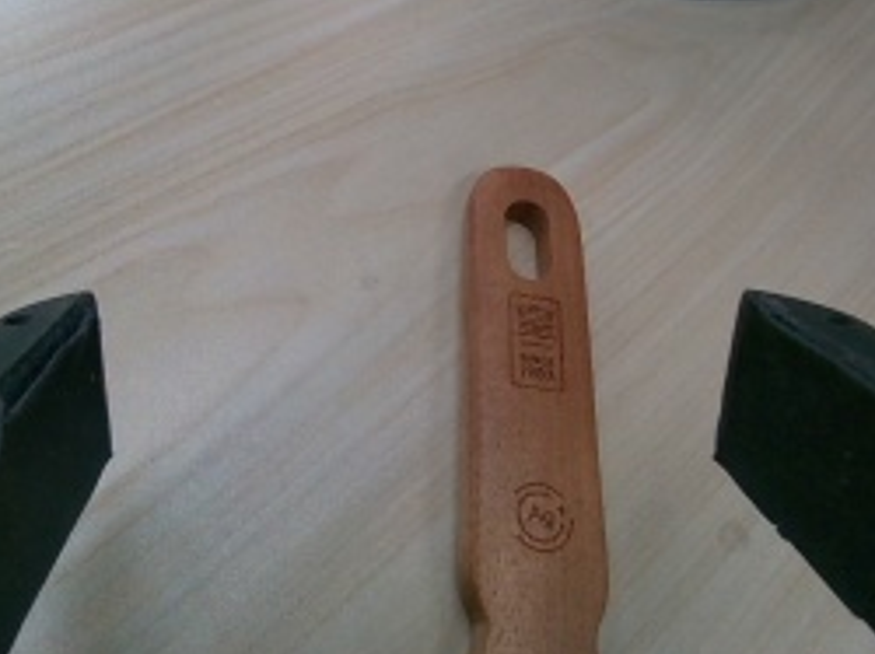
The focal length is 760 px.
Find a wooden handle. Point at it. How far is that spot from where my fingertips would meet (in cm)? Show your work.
Where the fingertips would meet: at (401, 333), depth ≈ 11.4 cm
Wooden handle: at (533, 561), depth ≈ 12.8 cm
Ahead = object depth − fingertip depth = 12.8 − 11.4 = 1.4 cm
Right of the fingertips ≈ 2.4 cm
Down from the fingertips ≈ 3.9 cm
Distance = √(ahead² + right² + down²) = √(1.4² + 2.4² + 3.9²) = 4.8 cm
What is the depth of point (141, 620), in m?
0.12
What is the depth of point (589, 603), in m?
0.13
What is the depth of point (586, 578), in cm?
12.8
